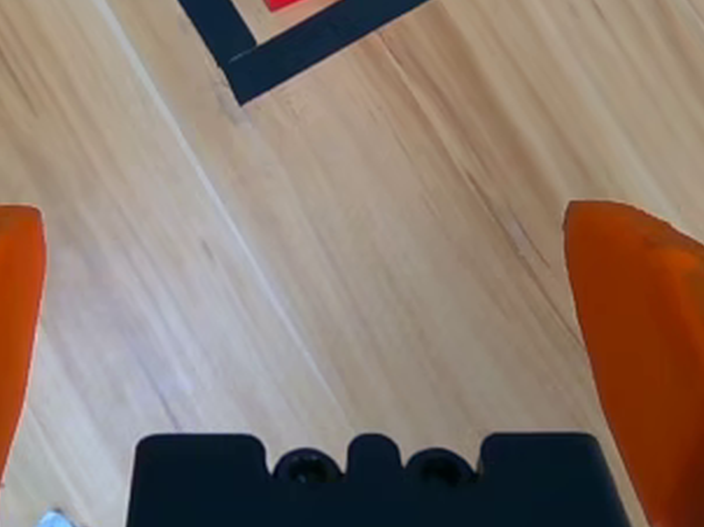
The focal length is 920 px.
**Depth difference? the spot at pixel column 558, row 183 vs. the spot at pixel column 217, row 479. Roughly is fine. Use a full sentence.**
The offset in depth of the spot at pixel column 558, row 183 relative to the spot at pixel column 217, row 479 is 12 inches.

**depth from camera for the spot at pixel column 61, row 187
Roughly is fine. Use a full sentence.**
The range from the camera to the spot at pixel column 61, row 187 is 15 inches.

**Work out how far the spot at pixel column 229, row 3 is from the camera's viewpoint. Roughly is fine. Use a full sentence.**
Along the camera's viewing axis, the spot at pixel column 229, row 3 is 15 inches out.

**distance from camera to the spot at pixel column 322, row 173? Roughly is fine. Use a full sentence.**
The spot at pixel column 322, row 173 is at a depth of 15 inches.

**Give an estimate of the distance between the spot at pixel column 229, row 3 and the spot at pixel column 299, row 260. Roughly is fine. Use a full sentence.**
The distance separating the spot at pixel column 229, row 3 and the spot at pixel column 299, row 260 is roughly 5 inches.

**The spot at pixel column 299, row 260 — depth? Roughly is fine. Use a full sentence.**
The spot at pixel column 299, row 260 has a depth from the camera of 15 inches.

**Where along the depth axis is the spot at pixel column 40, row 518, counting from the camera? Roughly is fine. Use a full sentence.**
Looking through the camera, the spot at pixel column 40, row 518 is about 15 inches away.

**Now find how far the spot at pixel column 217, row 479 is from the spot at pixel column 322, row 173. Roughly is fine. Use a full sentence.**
The spot at pixel column 322, row 173 and the spot at pixel column 217, row 479 sit about 12 inches from each other.

